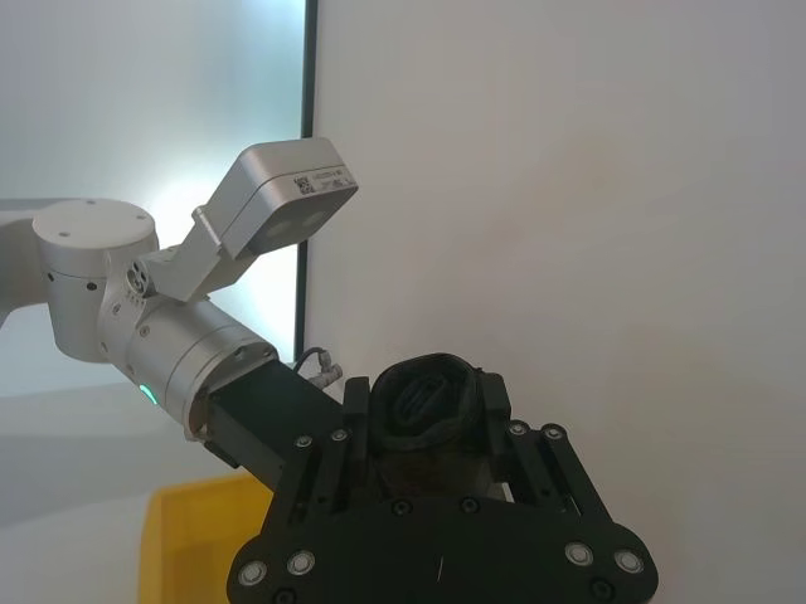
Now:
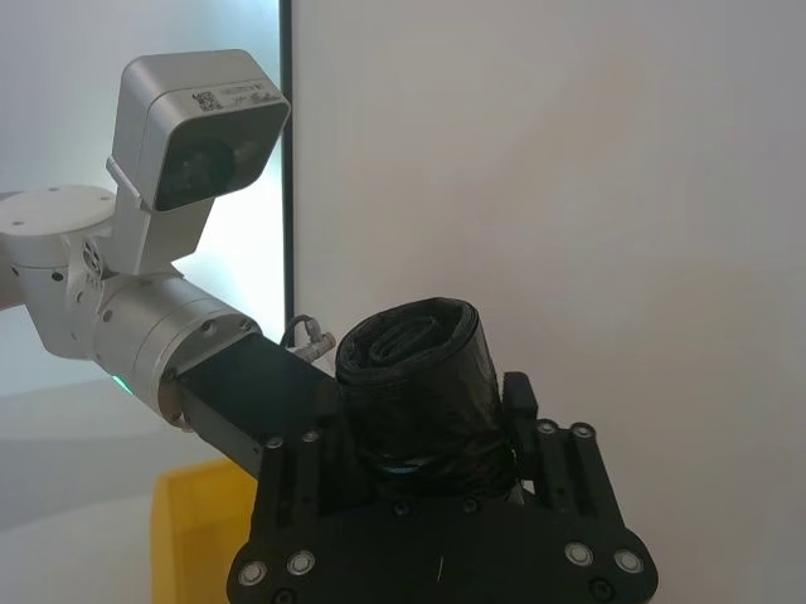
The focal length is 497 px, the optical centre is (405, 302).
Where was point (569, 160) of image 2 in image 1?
[594, 192]
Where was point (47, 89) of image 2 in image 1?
[76, 94]
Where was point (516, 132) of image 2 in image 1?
[540, 160]
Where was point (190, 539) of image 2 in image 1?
[181, 558]
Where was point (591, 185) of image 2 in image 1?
[615, 220]
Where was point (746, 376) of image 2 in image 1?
[776, 436]
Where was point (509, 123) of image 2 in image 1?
[533, 151]
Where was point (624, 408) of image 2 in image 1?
[640, 456]
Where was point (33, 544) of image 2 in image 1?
[23, 550]
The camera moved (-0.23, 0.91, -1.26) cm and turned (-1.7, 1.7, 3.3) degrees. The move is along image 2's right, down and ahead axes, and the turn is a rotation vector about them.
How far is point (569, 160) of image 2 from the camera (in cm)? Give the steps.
Same point in image 1: (594, 192)
Lens distortion: small
Corrected for the turn = (594, 192) rotated by (1.7, -1.7, -3.3) degrees = (572, 167)
Shift in y = 167 − 160 = 7 px, too small to triangulate
Depth ≈ 34.9 cm
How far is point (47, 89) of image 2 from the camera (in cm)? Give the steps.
Same point in image 1: (76, 94)
Lens distortion: small
Corrected for the turn = (76, 94) rotated by (1.7, -1.7, -3.3) degrees = (38, 92)
Shift in x = 38 − 47 = -9 px, too small to triangulate
Depth ≈ 68.5 cm
